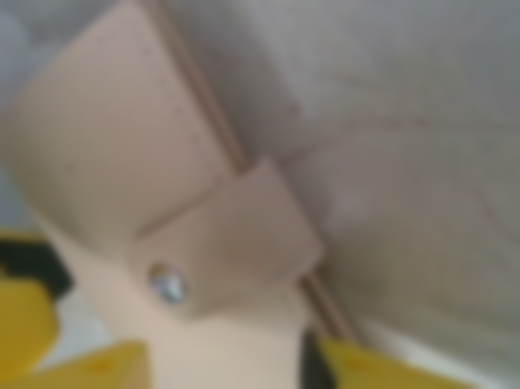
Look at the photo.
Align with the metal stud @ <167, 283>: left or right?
left
